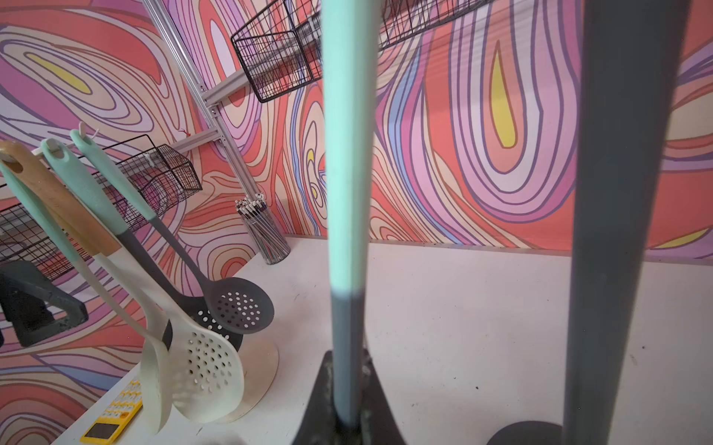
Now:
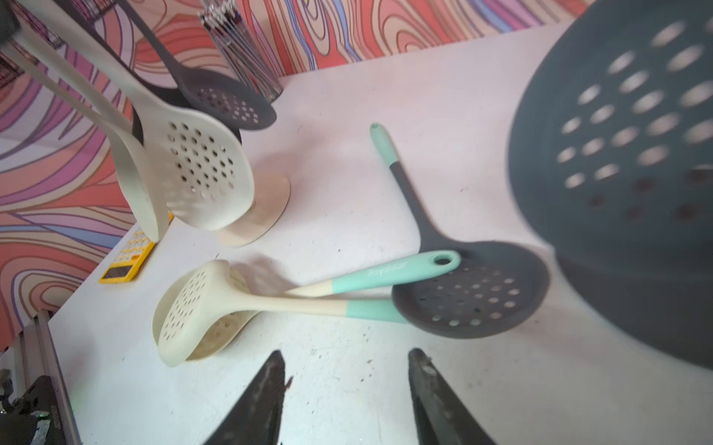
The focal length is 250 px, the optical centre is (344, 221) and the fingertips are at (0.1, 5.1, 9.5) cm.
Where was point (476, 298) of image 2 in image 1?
out of view
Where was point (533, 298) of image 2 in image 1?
out of view
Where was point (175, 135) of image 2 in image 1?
[193, 340]
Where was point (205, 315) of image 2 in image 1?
out of view
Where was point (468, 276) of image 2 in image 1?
out of view
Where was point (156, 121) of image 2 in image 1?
[183, 331]
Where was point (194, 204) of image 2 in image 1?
[194, 395]
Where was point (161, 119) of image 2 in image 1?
[187, 330]
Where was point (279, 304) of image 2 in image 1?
out of view
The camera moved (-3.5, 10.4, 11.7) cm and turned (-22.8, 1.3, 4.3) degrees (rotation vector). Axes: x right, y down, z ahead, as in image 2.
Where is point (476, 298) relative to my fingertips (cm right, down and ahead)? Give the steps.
In image 1: out of view, so can't triangulate
Depth by eye: about 18.2 cm
Right of the camera: about 9.6 cm
Down from the camera: about 5.2 cm
Offset = (right, down, depth) - fingertips = (9.6, 5.2, 18.2) - (0.1, 5.1, 9.5) = (9.5, 0.1, 8.7) cm
Between the fingers? no
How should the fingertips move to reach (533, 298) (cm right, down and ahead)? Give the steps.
In image 1: out of view, so can't triangulate
Depth by eye: about 16.5 cm
Right of the camera: about 12.5 cm
Down from the camera: about 4.7 cm
Offset = (right, down, depth) - fingertips = (12.5, 4.7, 16.5) - (0.1, 5.1, 9.5) = (12.4, -0.4, 7.0) cm
Between the fingers? no
